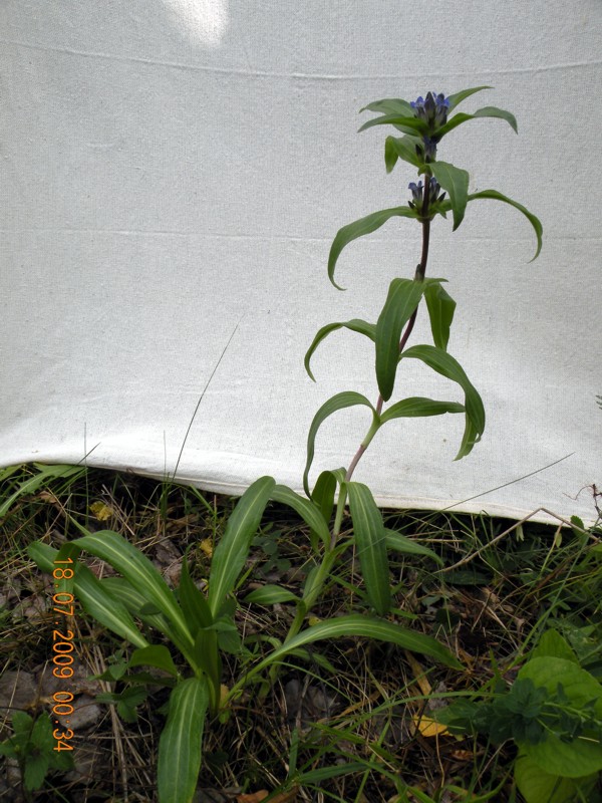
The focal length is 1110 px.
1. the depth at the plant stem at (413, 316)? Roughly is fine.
74 centimeters
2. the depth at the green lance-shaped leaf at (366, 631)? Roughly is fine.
71 centimeters
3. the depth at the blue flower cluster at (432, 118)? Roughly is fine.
69 centimeters
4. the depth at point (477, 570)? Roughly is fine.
86 centimeters
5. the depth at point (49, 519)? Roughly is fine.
89 centimeters
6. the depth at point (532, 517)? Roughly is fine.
89 centimeters
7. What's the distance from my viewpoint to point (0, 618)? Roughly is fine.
78 centimeters
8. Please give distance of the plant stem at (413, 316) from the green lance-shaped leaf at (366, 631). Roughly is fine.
21 centimeters
